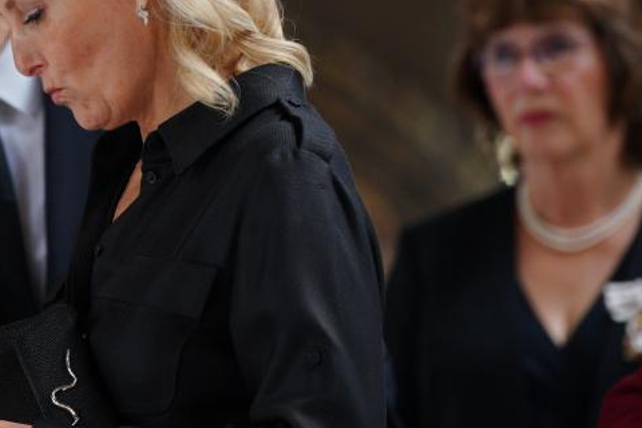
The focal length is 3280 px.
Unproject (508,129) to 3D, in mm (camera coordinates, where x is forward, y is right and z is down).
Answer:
(7295, 416, -188)

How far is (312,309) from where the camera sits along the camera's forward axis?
12.4ft

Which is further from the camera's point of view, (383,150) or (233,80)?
(383,150)

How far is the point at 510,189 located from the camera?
24.0 feet

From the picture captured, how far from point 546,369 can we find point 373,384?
9.03 ft

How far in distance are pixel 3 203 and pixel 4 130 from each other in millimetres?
250

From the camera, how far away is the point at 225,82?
4.08m

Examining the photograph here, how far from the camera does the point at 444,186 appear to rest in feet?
53.7

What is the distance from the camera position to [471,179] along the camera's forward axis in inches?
646

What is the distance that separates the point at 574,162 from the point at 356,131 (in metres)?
9.49

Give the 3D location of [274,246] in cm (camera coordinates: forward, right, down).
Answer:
(384, -5, 4)

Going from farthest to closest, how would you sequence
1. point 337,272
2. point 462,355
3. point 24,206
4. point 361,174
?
point 361,174
point 462,355
point 24,206
point 337,272

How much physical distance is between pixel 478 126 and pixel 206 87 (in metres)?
3.80

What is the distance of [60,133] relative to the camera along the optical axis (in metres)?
5.31

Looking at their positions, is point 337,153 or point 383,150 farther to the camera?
point 383,150

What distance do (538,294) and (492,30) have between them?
721 mm

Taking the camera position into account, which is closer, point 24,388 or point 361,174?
point 24,388

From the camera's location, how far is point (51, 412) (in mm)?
4044

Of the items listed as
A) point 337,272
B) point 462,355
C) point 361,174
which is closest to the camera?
point 337,272

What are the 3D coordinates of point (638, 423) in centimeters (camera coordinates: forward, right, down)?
(479, 46, 30)

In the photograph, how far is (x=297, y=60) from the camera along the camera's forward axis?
166 inches

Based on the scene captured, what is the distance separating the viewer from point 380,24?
17.4 m

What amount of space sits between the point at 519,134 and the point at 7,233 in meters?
2.22
